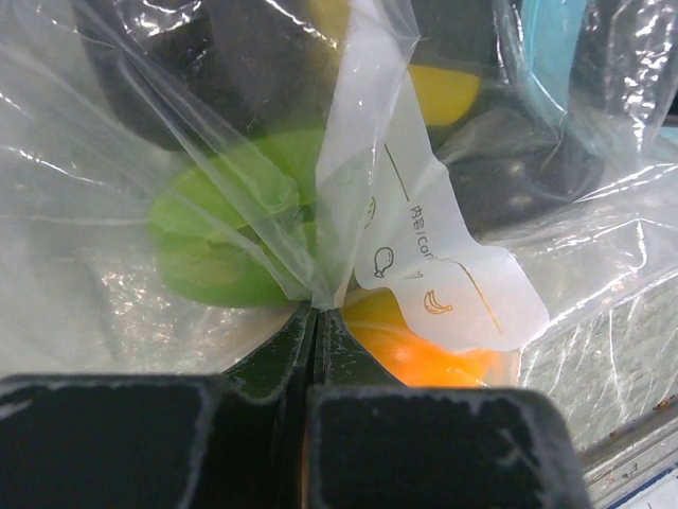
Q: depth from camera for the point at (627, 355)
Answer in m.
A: Approx. 0.297 meters
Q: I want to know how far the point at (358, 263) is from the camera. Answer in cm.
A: Approx. 17.1 centimeters
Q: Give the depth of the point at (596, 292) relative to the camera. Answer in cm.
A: Approx. 25.5 centimeters
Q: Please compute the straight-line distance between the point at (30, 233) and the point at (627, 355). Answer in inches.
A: Approx. 14.2 inches
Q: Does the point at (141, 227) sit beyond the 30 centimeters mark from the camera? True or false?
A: False
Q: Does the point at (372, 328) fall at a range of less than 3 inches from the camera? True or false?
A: False
